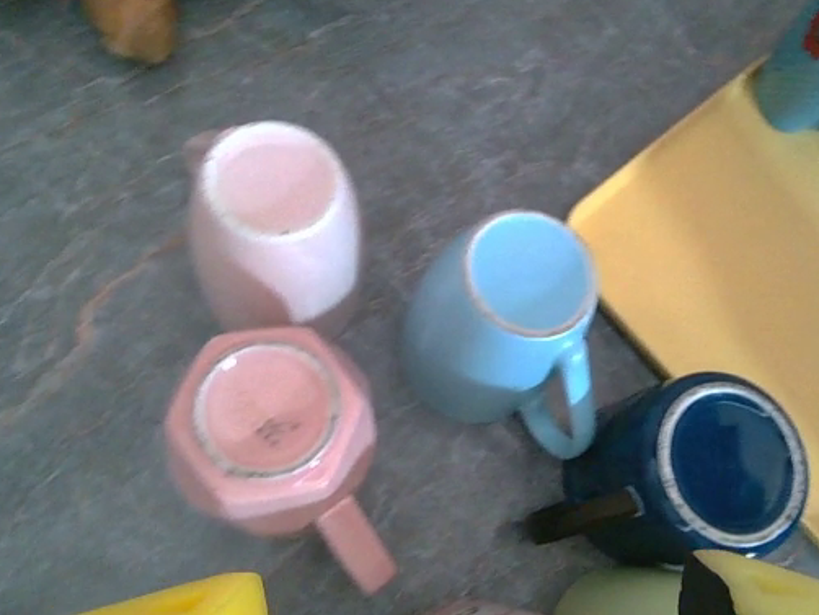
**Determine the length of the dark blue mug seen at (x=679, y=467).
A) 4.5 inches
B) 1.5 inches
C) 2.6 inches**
A)

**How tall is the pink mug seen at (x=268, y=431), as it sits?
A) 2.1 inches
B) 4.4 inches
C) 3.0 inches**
B)

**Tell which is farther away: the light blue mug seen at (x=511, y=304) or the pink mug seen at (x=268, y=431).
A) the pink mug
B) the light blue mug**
B)

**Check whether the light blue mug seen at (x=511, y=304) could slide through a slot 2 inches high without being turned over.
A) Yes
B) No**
B)

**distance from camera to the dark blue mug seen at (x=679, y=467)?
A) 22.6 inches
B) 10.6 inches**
B)

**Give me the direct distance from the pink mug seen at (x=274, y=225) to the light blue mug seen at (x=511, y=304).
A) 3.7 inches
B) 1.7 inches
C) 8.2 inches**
A)

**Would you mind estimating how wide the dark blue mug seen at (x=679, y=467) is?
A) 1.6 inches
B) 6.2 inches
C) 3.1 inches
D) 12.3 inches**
C)

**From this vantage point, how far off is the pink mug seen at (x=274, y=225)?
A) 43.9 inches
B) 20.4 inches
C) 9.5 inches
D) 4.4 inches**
C)

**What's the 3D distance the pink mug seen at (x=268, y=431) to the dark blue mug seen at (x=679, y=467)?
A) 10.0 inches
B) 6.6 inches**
B)

